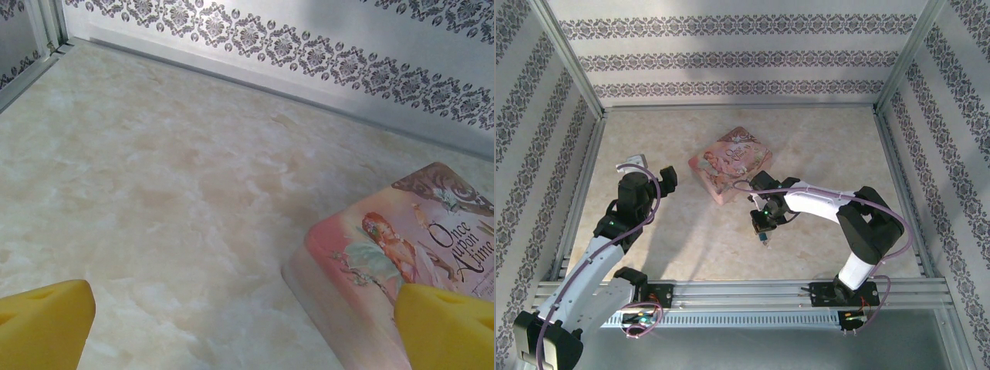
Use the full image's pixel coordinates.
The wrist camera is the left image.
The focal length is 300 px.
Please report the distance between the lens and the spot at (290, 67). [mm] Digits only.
538
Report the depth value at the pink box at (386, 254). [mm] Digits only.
270
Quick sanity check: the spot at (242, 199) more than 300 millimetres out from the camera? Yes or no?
Yes.
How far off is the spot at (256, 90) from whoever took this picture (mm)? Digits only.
542
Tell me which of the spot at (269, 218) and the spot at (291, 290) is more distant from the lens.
spot at (269, 218)
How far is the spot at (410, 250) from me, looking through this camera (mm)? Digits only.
280
